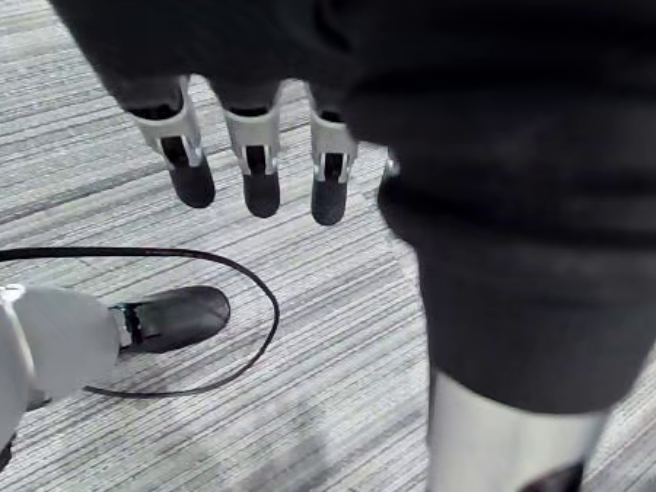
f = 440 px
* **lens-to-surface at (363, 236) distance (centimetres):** 62.0
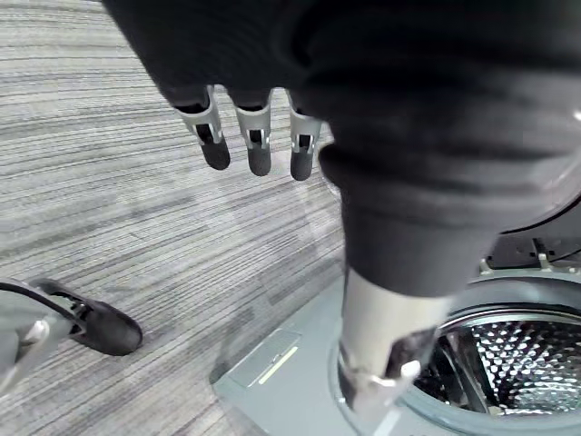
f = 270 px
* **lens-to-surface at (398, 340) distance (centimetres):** 6.8
